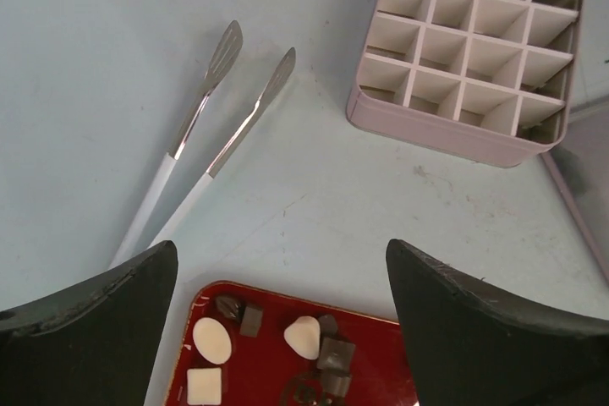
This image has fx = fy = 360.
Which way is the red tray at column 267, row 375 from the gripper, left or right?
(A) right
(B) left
(B) left
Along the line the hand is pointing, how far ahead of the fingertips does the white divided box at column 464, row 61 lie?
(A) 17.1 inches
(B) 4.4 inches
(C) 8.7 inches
(C) 8.7 inches
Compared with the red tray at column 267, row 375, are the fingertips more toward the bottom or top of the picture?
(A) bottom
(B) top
(B) top
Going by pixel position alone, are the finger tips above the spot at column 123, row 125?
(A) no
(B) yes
(A) no
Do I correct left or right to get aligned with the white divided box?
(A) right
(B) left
(A) right
